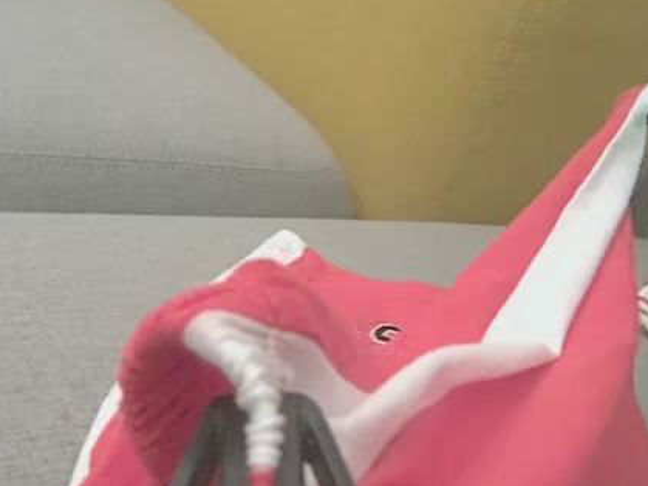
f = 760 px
Q1. which one closer to camera, the point at (299, 316) or the point at (90, 161)? Format: JSON
A1. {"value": "point at (299, 316)"}

Q2. Of the point at (474, 3) and the point at (238, 232), which sits deeper in the scene? Format: JSON
A2. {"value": "point at (474, 3)"}

Q3. Quick one: depth of the point at (481, 186)? Use inches. Format: JSON
A3. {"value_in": 28.5}

Q4. i need the depth for the point at (23, 71)
Use inches. Format: JSON
A4. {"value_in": 22.7}

Q5. depth from camera for the point at (56, 92)
Use inches. Format: JSON
A5. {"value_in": 22.7}

Q6. I need the actual distance from the point at (238, 232) to the point at (56, 92), not the on-screen one. Use inches. Format: JSON
A6. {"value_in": 9.4}

